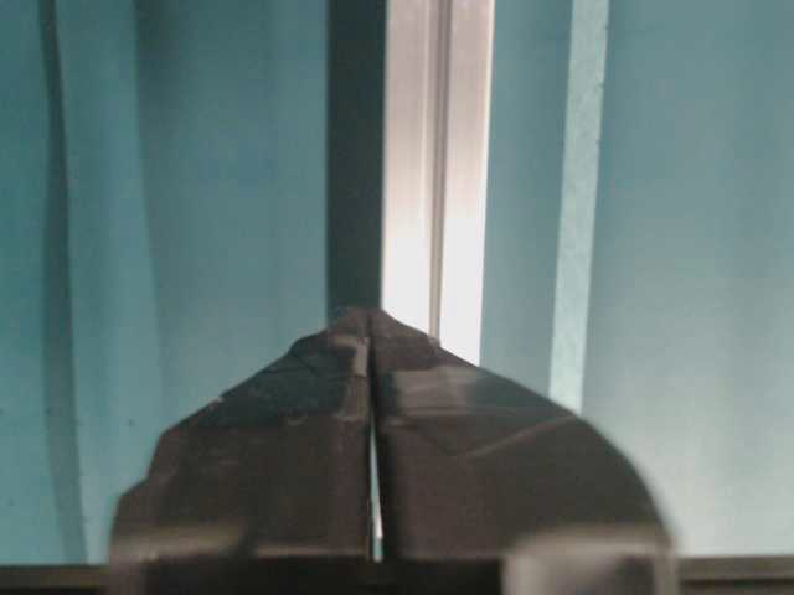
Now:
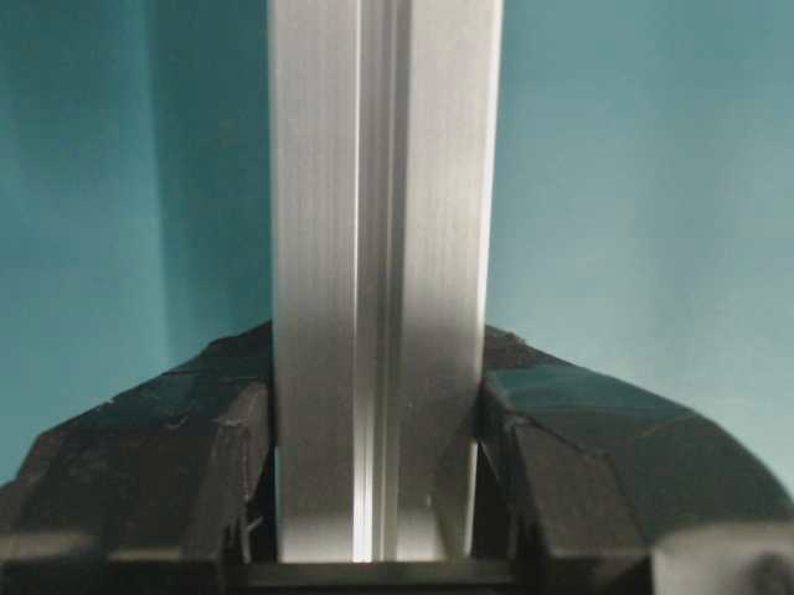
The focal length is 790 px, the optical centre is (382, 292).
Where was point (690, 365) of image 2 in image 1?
[763, 241]
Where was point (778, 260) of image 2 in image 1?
out of view
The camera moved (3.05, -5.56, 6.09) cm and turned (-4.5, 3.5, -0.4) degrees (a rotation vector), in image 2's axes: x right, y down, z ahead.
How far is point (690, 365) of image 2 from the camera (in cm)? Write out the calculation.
In image 1: (763, 241)
Lens distortion: small
Without the rotation = (763, 241) rotated by (4.5, -3.5, 0.4) degrees = (708, 183)
Disparity in y = 183 − 365 = -182 px
Pixels from centre = 183 − 292 = -109 px
Depth = (focal length × move down − pixels from centre × move ahead) / disparity = (790 × (-5.56) − (-109) × 6.09) / (-182) = (-4392.4 − (-663.81)) / (-182) = -3728.59 / (-182) = 20.5 cm
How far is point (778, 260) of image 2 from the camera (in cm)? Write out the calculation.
In image 1: out of view, so can't triangulate
Estimated depth ≈ 20.0 cm
